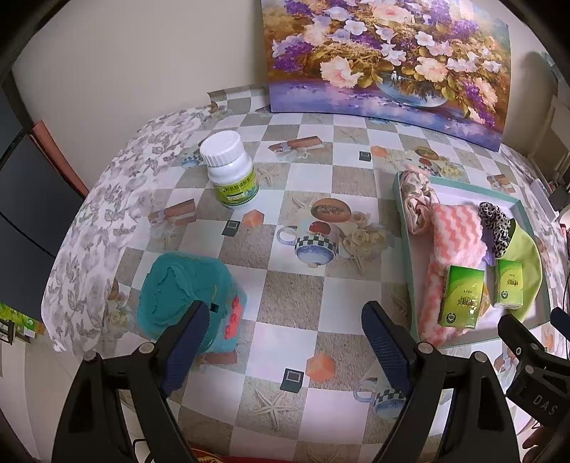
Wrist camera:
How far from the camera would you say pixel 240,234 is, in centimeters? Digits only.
28.2
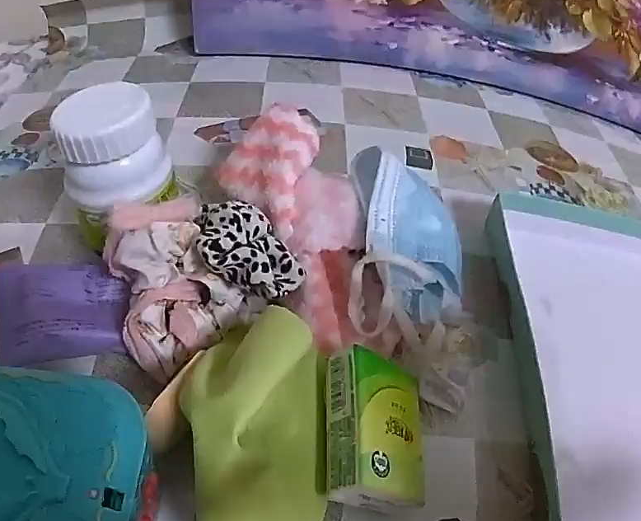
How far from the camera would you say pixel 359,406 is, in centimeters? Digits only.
19.7
